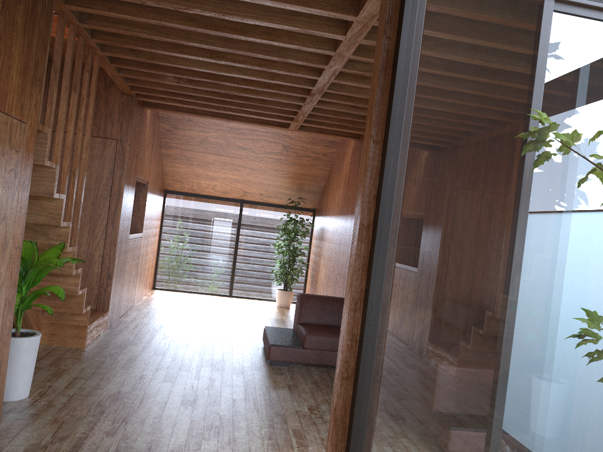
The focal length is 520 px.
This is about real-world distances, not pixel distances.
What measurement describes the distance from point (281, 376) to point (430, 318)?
9.77 ft

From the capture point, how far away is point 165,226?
8108mm

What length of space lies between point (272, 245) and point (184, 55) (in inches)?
175

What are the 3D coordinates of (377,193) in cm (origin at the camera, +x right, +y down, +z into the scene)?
(26, -14, 206)

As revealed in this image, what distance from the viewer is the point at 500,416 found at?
1.05m

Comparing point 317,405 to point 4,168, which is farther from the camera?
point 317,405

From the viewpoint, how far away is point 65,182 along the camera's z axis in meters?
3.44

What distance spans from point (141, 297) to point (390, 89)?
5848 mm

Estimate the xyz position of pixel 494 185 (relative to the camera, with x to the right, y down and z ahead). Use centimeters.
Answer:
(42, -10, 119)

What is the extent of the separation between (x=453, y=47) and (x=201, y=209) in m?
6.98

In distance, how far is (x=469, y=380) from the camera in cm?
120

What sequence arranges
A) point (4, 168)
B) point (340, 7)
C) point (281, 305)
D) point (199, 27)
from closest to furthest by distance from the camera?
point (4, 168)
point (340, 7)
point (199, 27)
point (281, 305)

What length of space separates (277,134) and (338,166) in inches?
36.2

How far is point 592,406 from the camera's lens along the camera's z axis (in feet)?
2.63

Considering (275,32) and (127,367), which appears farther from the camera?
(127,367)

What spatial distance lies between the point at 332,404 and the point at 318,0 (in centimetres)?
190

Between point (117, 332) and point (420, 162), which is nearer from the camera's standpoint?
point (420, 162)

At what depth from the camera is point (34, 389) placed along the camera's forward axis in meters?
3.28

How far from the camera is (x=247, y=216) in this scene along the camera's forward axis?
8296mm

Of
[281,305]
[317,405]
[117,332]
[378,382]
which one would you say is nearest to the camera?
[378,382]

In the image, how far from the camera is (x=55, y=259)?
316 cm

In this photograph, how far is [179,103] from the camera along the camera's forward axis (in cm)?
520

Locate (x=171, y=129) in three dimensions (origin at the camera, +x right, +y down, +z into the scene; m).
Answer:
(-1.82, -1.32, 6.88)
